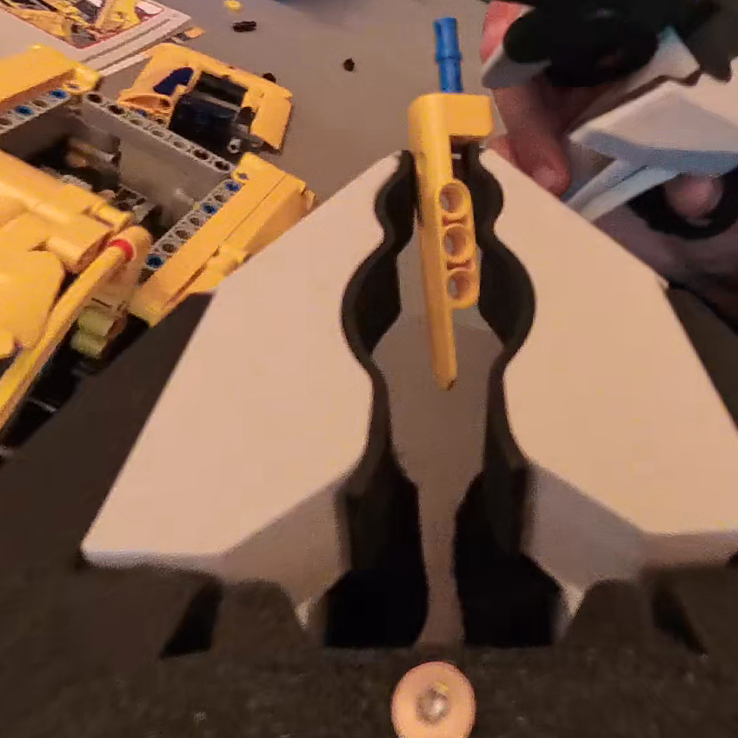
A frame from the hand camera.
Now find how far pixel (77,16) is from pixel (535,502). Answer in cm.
37.1cm

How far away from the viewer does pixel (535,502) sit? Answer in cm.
7.3cm

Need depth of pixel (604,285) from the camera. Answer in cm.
9.3cm

